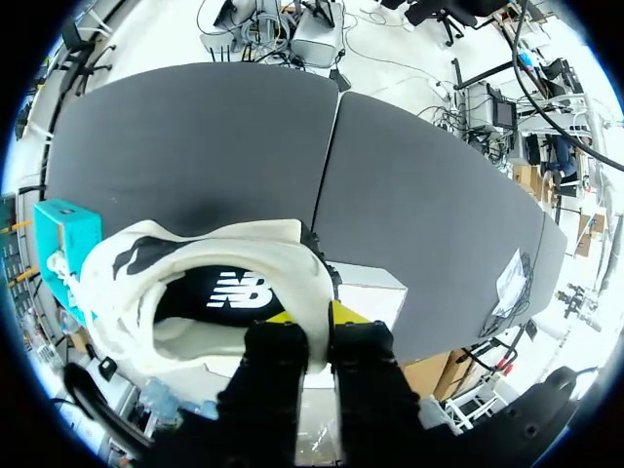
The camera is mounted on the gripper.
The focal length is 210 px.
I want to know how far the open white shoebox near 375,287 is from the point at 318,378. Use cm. 25.8 centimeters
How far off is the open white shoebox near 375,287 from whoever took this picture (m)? 0.339 meters
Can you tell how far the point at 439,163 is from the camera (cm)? 42.0 centimeters
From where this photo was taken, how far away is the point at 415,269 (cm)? 46.2 centimeters
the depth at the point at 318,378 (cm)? 37.4 centimeters
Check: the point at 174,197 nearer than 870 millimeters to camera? Yes
